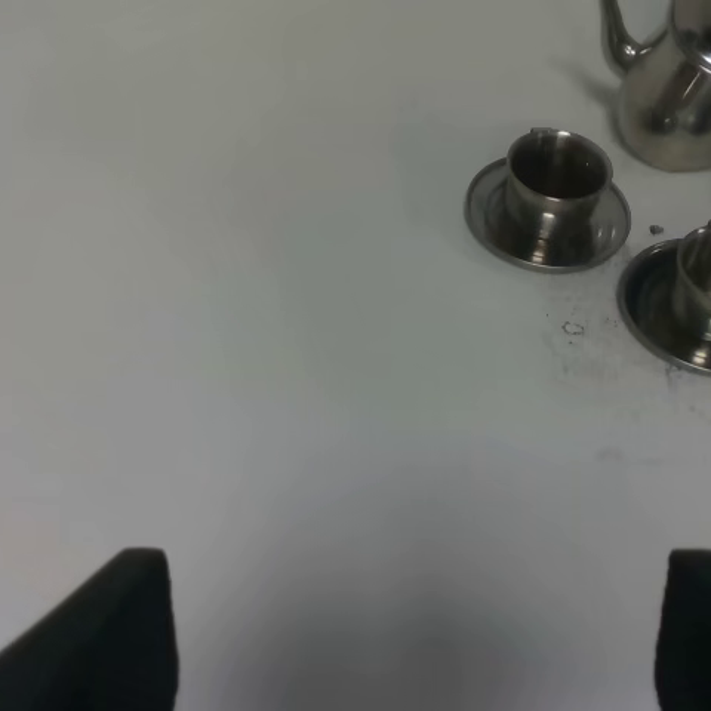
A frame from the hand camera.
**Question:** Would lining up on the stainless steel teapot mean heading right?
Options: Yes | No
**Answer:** Yes

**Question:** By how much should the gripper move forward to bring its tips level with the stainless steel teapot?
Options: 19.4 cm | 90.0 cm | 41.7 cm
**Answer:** 41.7 cm

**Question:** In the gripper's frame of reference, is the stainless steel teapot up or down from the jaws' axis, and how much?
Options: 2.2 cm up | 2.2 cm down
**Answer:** 2.2 cm up

